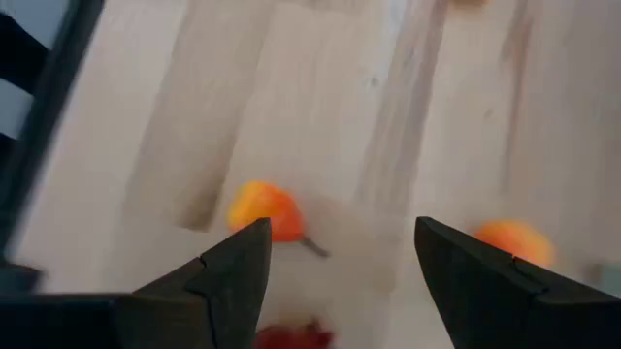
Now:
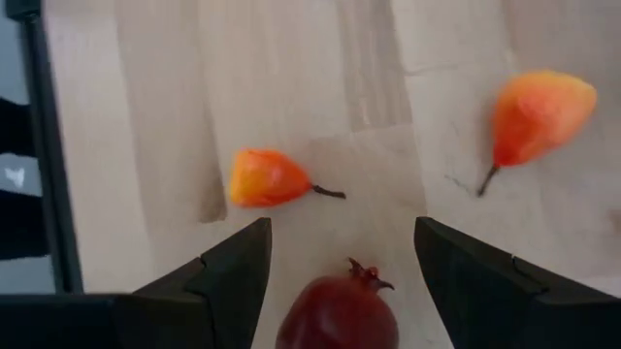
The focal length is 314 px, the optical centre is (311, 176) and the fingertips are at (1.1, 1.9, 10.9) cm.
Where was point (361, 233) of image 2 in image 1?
[328, 295]
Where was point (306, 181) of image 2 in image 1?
[299, 230]
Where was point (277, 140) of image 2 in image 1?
[288, 183]
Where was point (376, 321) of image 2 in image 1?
out of view
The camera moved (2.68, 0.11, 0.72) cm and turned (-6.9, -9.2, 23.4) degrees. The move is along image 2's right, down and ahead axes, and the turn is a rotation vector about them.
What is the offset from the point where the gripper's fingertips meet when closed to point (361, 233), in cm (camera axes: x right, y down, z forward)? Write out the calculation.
Match in image 1: (328, 295)
Lens distortion: small
Corrected for the turn = (328, 295) rotated by (6.9, 9.2, -23.4) degrees = (415, 231)
Disparity in x = 415 - 361 = 54 px
Pixels from centre = 415 - 311 = 104 px
Depth = (focal length * move right - pixels from centre * move ahead) / disparity = (314 * 2.68 - 104 * 0.72) / 54 = (841.52 - 74.88) / 54 = 766.64 / 54 = 14.2 cm
Right of the camera = (x - centre x) * depth / focal length = (361 - 311) * 14.2 / 314 = 2.3 cm
Down from the camera = (y - centre y) * depth / focal length = (233 - 176) * 14.2 / 314 = 2.6 cm
Offset = (right, down, depth) - fingertips = (2.3, 2.6, 14.2) - (1.1, 1.9, 10.9) = (1.2, 0.7, 3.3) cm
Would the fingertips close on that exact spot? no
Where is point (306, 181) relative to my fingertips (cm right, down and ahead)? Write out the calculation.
Match in image 1: (299, 230)
Lens distortion: small
Corrected for the turn = (299, 230) rotated by (6.9, 9.2, -23.4) degrees = (363, 183)
Disparity in x = 363 - 306 = 57 px
Pixels from centre = 363 - 311 = 52 px
Depth = (focal length * move right - pixels from centre * move ahead) / disparity = (314 * 2.68 - 52 * 0.72) / 57 = (841.52 - 37.44) / 57 = 804.08 / 57 = 14.1 cm
Right of the camera = (x - centre x) * depth / focal length = (306 - 311) * 14.1 / 314 = -0.2 cm
Down from the camera = (y - centre y) * depth / focal length = (181 - 176) * 14.1 / 314 = 0.2 cm
Offset = (right, down, depth) - fingertips = (-0.2, 0.2, 14.1) - (1.1, 1.9, 10.9) = (-1.3, -1.7, 3.2) cm
Would the fingertips close on that exact spot? no
